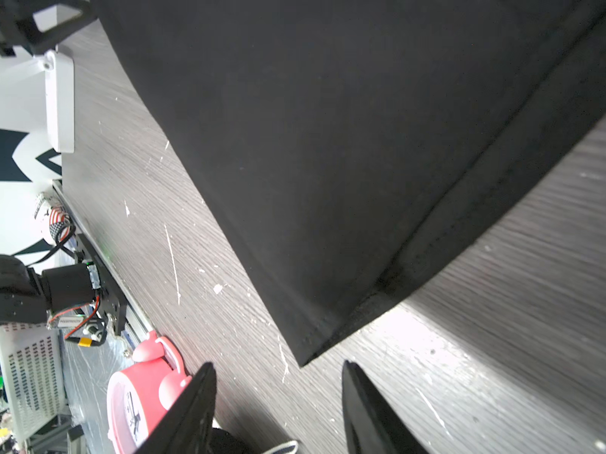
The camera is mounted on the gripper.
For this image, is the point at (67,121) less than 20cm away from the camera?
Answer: no
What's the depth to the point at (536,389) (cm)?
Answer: 10.3cm
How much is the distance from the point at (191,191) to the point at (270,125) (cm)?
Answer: 11.6cm
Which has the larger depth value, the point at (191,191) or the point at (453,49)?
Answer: the point at (191,191)
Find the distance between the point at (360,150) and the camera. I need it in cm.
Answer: 12.3cm
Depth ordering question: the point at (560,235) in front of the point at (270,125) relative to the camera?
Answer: yes
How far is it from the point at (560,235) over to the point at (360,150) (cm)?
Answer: 7.7cm
